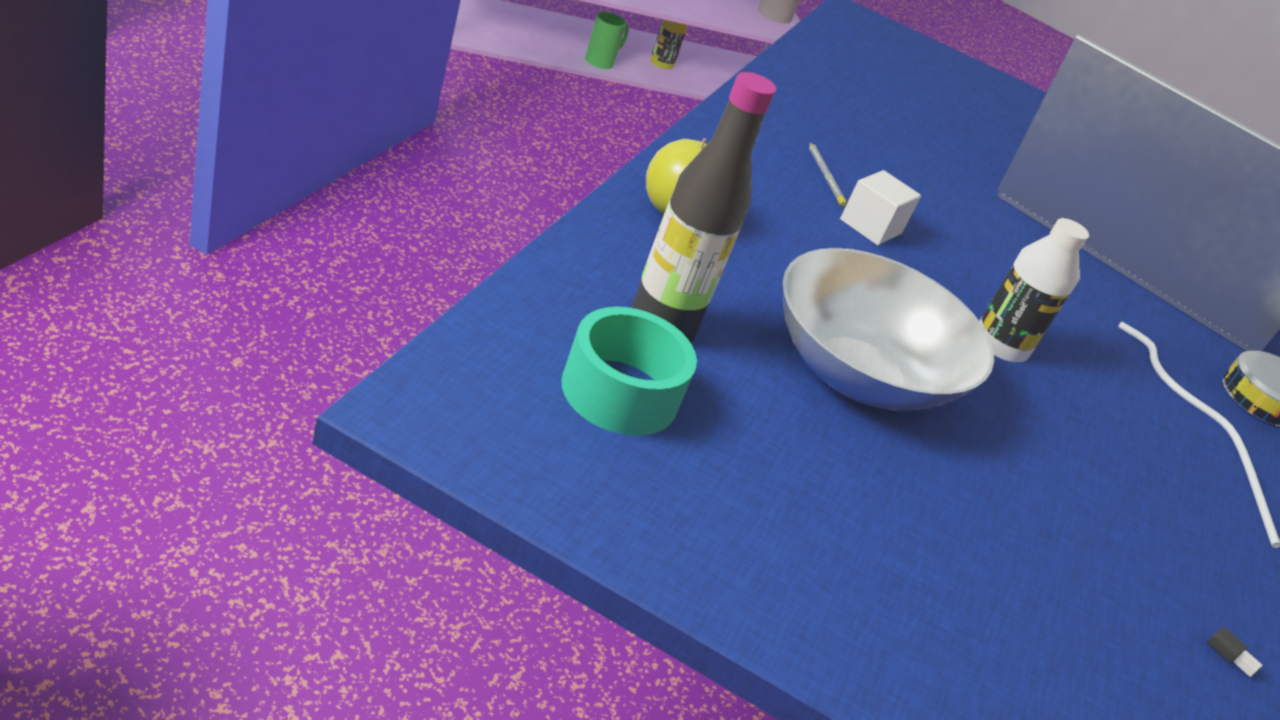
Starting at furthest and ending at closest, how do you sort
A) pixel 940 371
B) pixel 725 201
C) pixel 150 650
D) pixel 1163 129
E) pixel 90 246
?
pixel 90 246, pixel 150 650, pixel 1163 129, pixel 940 371, pixel 725 201

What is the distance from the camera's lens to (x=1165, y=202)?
1.273m

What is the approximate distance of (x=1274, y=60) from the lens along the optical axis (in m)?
3.739

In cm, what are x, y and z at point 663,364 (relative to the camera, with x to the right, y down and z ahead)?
(1.8, 0.4, 94.3)

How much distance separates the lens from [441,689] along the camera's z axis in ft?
4.669

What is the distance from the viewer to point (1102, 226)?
133.3 cm

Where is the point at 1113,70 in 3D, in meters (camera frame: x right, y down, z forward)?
(0.491, -0.301, 1.246)

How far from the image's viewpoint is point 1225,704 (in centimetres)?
86.5

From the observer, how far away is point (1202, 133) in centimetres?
121.6

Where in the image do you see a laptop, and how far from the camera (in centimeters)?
(1158, 191), 127.3 centimeters

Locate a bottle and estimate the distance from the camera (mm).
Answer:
(705,213), 914 mm

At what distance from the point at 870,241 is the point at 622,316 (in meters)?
0.404

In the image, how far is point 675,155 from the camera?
1.107 metres

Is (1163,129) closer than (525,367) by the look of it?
No

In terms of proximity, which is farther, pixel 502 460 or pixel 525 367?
pixel 525 367

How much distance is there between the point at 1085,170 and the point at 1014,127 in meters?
0.287

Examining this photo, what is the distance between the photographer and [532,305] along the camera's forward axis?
0.984 meters

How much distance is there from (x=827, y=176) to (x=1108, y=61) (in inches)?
12.16

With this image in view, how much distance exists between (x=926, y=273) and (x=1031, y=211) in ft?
0.803
